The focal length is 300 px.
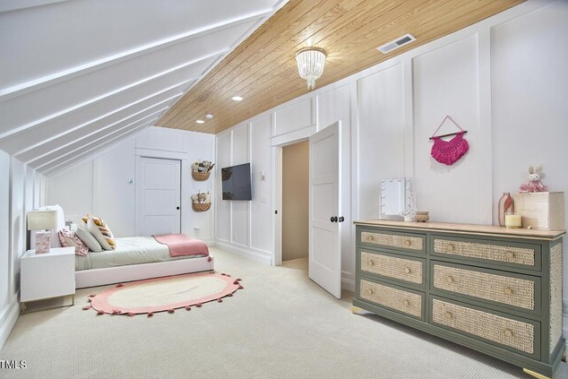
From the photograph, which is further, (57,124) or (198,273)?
(198,273)

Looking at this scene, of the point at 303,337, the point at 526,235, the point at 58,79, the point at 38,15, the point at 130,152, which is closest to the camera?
the point at 38,15

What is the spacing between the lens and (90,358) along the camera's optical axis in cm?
206

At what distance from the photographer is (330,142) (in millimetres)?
3505

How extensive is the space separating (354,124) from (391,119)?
50 centimetres

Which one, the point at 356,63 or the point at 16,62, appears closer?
the point at 16,62

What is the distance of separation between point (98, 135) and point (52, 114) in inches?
75.7

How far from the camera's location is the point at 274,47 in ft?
9.30

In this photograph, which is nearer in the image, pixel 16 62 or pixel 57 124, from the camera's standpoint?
pixel 16 62

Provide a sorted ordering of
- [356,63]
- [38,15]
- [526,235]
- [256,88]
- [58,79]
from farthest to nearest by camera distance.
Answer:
[256,88] > [356,63] > [526,235] > [58,79] > [38,15]

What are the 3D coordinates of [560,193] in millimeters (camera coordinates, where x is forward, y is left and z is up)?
(2080, -1942, -31)

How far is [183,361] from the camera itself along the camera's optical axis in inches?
80.1

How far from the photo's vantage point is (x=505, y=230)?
2051 millimetres

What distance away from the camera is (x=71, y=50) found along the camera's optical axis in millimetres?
1244

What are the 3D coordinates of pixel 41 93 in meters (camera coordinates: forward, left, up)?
(1.49, 1.23, 0.49)

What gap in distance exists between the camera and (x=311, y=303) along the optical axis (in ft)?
10.4

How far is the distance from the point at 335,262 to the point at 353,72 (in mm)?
2232

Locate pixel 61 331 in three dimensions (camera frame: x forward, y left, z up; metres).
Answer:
(2.47, 1.87, -1.20)

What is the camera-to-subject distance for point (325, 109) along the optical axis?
398 centimetres

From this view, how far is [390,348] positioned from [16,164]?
360cm

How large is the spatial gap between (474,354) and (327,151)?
2345 mm

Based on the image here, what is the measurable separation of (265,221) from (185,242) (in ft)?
4.55

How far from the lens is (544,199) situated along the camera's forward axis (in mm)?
2098
